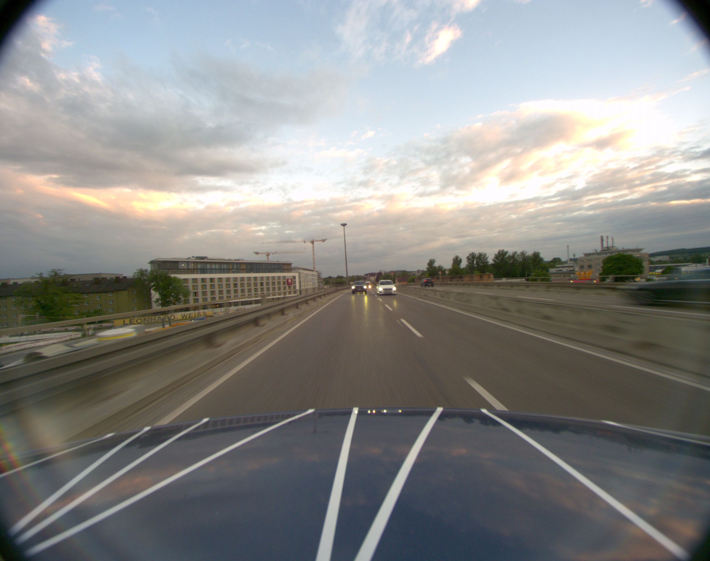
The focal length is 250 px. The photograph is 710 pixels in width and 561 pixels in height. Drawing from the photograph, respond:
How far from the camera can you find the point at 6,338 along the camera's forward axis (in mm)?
50238

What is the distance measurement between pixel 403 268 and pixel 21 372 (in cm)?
5596

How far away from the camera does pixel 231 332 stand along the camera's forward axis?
658 centimetres

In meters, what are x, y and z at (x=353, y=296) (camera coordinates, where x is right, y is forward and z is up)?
(-0.26, 25.46, -1.36)

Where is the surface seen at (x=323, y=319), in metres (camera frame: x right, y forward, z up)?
(-1.44, 11.01, -1.59)

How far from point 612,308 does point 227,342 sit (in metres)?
14.0

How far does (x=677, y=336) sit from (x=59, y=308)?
10519 centimetres

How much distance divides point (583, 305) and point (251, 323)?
14.0 metres

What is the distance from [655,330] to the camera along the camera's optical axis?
4.74m

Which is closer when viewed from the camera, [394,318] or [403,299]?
[394,318]

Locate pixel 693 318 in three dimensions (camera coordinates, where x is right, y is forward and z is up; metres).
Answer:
(10.05, 7.42, -1.05)

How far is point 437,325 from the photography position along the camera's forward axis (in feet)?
28.7

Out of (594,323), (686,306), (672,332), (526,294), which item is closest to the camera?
(672,332)

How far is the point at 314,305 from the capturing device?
15.7 metres

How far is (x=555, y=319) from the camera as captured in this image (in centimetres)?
709

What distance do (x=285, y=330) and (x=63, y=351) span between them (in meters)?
46.2

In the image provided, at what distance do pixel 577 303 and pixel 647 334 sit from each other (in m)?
8.57

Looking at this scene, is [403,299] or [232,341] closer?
[232,341]

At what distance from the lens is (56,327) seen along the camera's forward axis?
213 ft

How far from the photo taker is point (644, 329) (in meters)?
4.91

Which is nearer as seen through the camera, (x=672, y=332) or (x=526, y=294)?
(x=672, y=332)

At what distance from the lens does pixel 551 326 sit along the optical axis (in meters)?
7.21

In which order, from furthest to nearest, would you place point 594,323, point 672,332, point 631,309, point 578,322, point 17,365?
point 17,365 → point 631,309 → point 578,322 → point 594,323 → point 672,332
